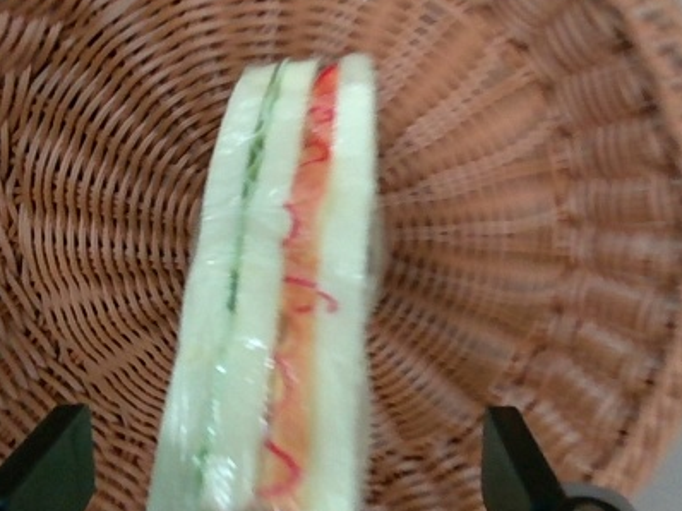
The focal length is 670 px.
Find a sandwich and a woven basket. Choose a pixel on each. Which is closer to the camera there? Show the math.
Sandwich: pixel (276, 333), depth: about 17.6 cm
Woven basket: pixel (47, 124), depth: about 25.5 cm
Depths: 17.6 < 25.5
Closer: sandwich
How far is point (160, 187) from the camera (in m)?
0.262
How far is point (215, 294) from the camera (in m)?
0.182
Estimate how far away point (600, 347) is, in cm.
23.5
